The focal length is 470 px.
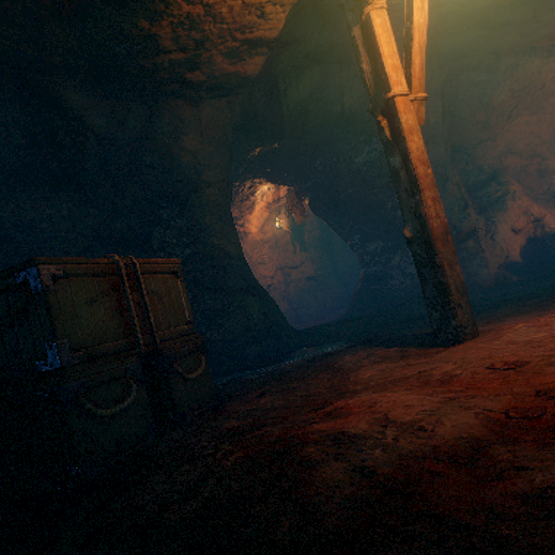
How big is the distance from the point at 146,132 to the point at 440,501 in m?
8.07

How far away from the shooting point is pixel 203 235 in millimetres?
8584

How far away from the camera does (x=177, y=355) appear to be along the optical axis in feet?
15.1

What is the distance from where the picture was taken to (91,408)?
3.29m

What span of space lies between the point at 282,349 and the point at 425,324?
252 cm

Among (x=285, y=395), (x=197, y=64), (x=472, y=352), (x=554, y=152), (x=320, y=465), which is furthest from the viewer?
(x=554, y=152)

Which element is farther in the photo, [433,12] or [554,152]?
[554,152]

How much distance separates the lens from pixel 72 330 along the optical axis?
3.41 meters

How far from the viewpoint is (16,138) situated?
7.04 m

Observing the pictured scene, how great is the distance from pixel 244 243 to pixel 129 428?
15.0m

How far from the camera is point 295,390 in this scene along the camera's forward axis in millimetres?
4976

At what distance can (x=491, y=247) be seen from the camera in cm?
1241

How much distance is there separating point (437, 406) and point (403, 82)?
411 cm

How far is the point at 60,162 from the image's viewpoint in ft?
24.8

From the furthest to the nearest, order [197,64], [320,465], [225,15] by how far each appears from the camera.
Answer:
[197,64], [225,15], [320,465]

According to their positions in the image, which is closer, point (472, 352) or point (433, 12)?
point (472, 352)

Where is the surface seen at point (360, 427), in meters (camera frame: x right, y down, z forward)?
(0.47, 0.87, 2.74)

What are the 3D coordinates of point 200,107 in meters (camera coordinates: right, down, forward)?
(-1.42, -3.06, 8.58)

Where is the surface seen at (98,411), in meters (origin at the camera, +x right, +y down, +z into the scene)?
(-1.36, 1.02, 3.35)

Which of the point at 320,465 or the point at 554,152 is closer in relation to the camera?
the point at 320,465

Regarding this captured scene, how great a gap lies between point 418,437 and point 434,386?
1349 millimetres

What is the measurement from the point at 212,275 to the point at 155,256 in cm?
128

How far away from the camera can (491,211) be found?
1272cm
